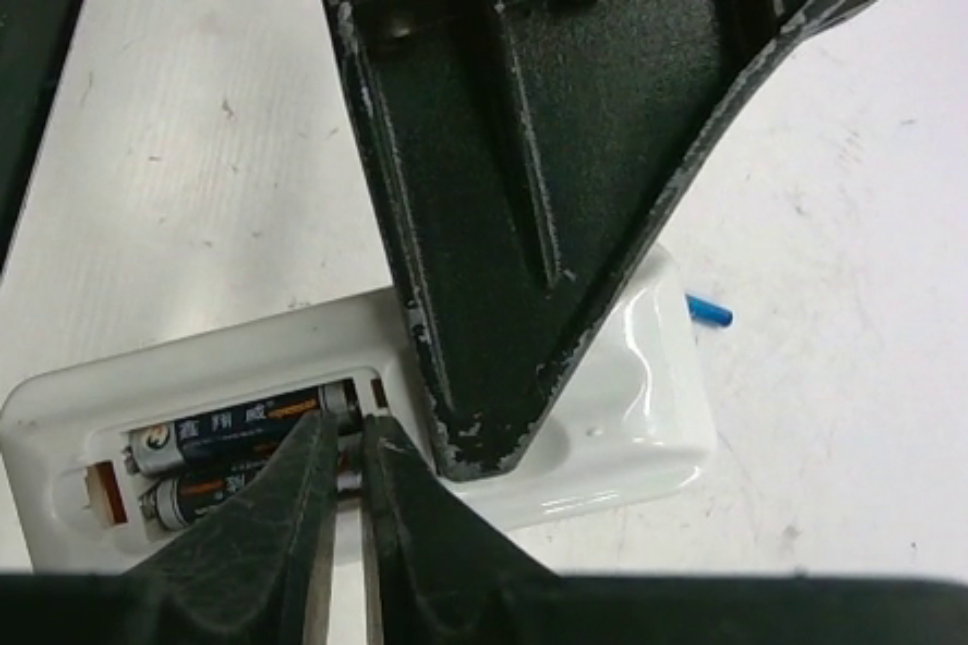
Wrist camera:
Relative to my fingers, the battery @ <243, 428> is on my left.
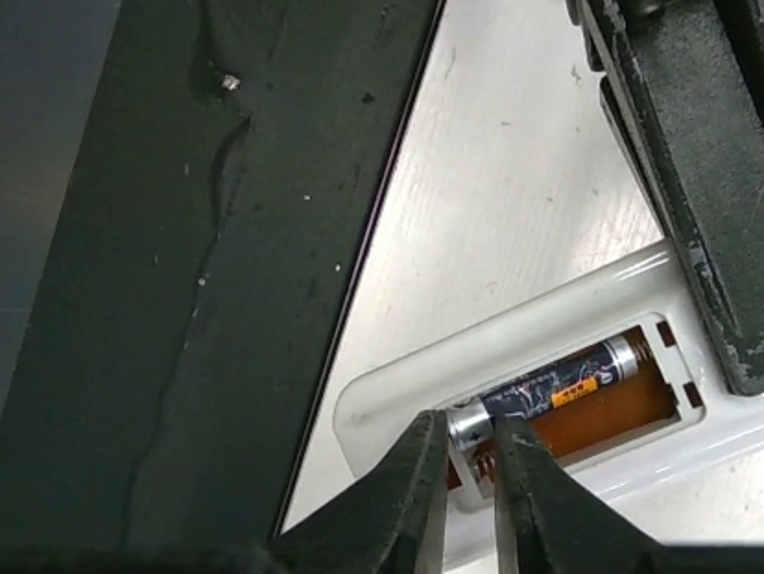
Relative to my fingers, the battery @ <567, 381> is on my right.
